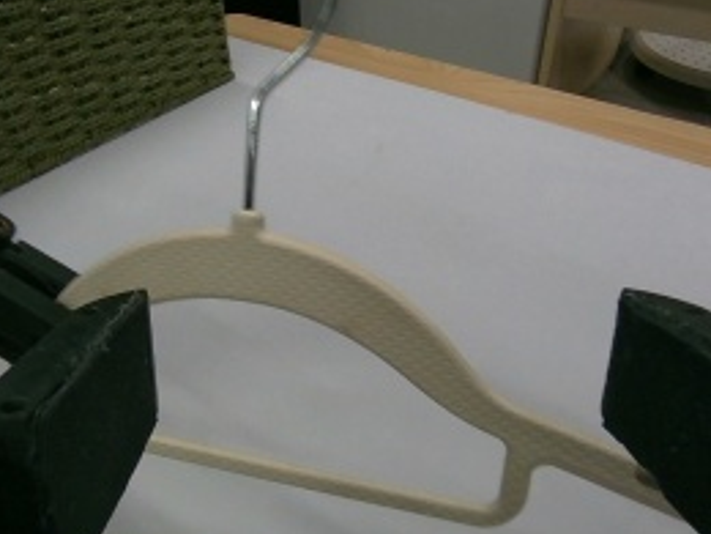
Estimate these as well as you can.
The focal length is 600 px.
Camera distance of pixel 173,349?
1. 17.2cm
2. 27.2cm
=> 2
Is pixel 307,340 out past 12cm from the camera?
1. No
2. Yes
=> 2
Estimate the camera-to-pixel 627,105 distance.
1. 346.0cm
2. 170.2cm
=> 2
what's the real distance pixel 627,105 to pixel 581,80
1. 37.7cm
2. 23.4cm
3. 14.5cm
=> 3
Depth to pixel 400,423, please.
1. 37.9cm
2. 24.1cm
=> 2
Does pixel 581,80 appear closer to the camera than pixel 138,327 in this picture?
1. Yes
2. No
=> 2
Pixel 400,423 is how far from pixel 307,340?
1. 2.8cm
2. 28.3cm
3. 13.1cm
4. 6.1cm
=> 4
